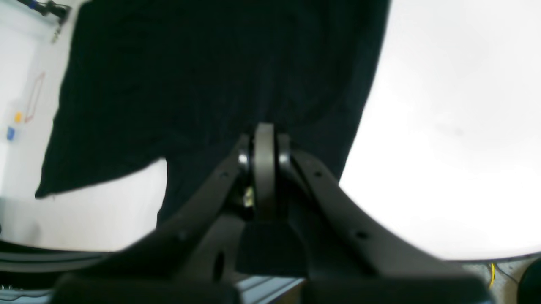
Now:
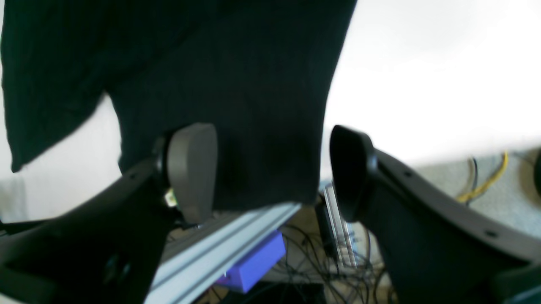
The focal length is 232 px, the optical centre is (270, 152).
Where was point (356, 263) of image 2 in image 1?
out of view
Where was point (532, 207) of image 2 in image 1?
out of view
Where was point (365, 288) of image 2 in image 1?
out of view
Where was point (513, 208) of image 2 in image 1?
out of view
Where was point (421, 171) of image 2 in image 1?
hidden
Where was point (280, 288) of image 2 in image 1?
out of view
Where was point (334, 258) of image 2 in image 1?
out of view
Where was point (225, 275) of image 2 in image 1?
out of view
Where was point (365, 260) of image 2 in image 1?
out of view
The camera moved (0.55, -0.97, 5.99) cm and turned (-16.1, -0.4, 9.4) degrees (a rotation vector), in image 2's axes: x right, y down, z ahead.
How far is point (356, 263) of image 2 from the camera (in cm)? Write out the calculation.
Same point in image 1: out of view, so can't triangulate
Depth ≈ 86.7 cm
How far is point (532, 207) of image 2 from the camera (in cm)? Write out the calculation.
Same point in image 1: out of view, so can't triangulate
Depth ≈ 63.0 cm
